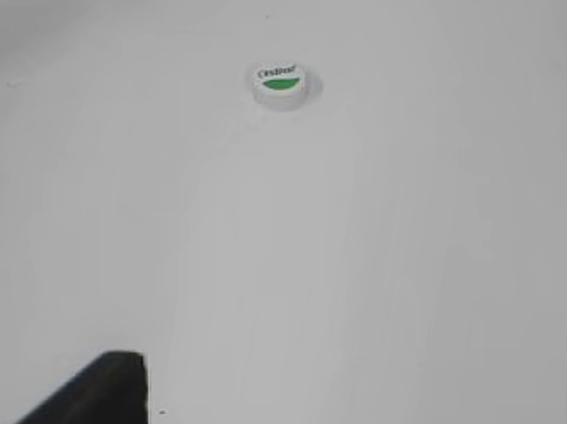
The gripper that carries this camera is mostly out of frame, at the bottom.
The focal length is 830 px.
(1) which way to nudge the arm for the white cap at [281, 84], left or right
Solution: left
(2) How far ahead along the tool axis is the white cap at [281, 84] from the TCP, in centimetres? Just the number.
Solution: 35.7
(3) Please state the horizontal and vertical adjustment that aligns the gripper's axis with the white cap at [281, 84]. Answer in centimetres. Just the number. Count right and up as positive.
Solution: (-4.2, -4.1)
